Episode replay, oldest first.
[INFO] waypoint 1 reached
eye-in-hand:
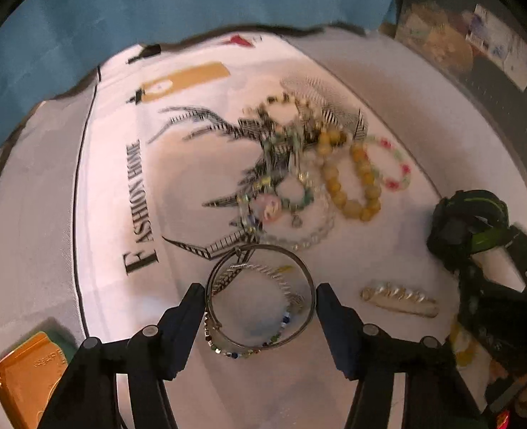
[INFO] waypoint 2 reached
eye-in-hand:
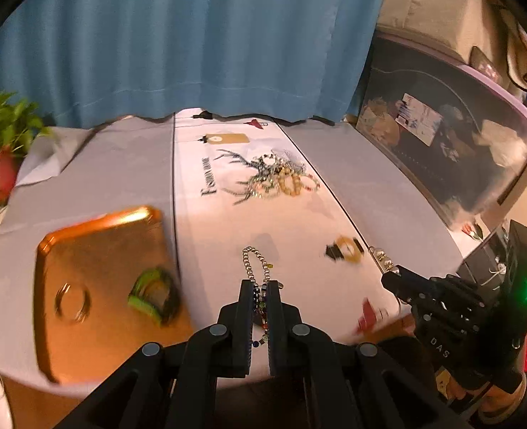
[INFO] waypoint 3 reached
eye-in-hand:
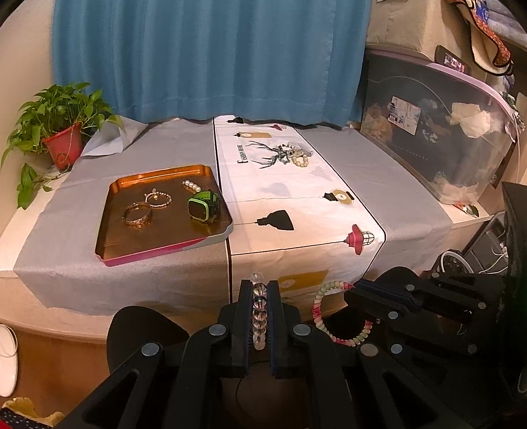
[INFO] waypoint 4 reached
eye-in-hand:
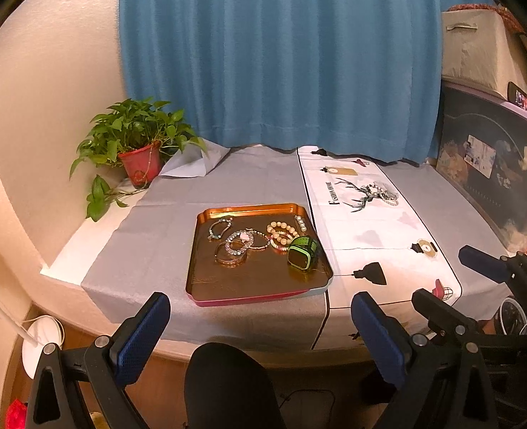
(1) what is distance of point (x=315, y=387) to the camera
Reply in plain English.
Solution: The z-distance from the camera to point (x=315, y=387) is 57.6 cm.
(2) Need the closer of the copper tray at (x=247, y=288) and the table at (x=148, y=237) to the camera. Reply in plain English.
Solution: Checking the copper tray at (x=247, y=288) against the table at (x=148, y=237), the one with less depth is the copper tray.
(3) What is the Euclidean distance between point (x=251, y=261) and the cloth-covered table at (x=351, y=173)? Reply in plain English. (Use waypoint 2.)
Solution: From point (x=251, y=261) to the cloth-covered table at (x=351, y=173) it is 38.0 cm.
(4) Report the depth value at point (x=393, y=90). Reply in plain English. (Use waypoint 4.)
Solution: Along the camera's viewing axis, point (x=393, y=90) is 59.8 cm out.
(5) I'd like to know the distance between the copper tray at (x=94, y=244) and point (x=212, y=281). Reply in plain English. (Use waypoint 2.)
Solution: A straight line from the copper tray at (x=94, y=244) to point (x=212, y=281) would be 20.7 cm long.
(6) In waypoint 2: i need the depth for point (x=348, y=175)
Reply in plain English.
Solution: Measured from the camera, point (x=348, y=175) is 53.0 cm away.
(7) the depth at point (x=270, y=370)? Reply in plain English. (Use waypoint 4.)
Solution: The distance from the camera to point (x=270, y=370) is 64.4 cm.
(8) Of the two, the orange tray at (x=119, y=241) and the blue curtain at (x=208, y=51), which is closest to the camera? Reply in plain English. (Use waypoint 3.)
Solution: The nearer to the camera, of the orange tray at (x=119, y=241) and the blue curtain at (x=208, y=51), is the orange tray.
